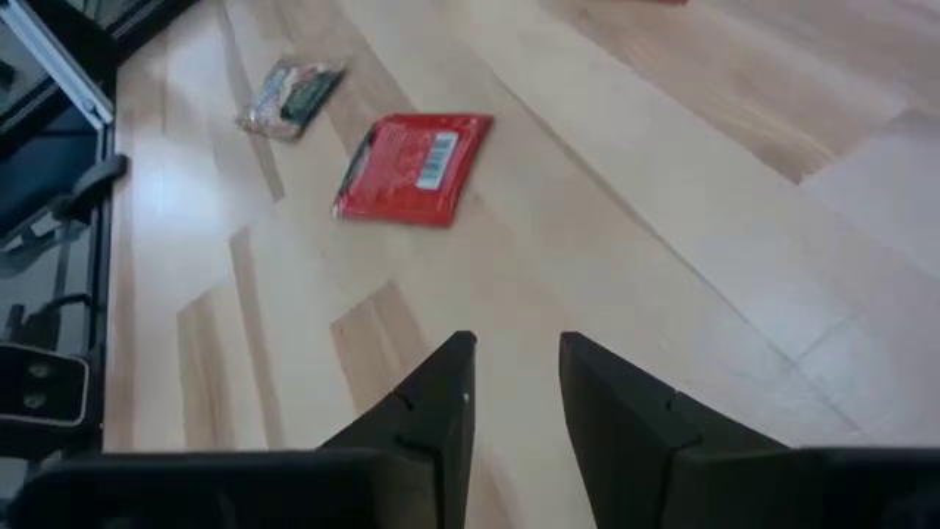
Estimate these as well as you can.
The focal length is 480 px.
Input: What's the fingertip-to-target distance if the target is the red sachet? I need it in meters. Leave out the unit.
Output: 0.149
